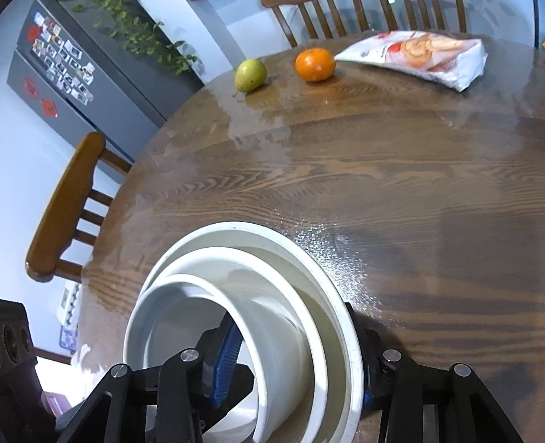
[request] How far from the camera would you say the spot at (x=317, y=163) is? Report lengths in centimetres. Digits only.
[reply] 23.9
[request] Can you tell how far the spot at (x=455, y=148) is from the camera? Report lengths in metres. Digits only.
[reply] 0.179
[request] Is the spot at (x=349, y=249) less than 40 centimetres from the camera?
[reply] yes
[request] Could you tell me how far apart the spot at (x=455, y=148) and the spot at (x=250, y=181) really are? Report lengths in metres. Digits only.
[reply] 0.216
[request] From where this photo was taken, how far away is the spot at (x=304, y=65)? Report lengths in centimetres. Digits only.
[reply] 30.2
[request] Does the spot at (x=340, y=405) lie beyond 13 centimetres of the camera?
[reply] no
